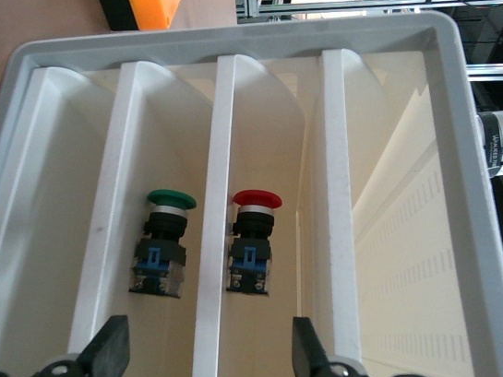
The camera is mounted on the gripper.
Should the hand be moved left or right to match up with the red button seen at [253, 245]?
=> Right
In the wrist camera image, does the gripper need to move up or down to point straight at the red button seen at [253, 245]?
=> Up
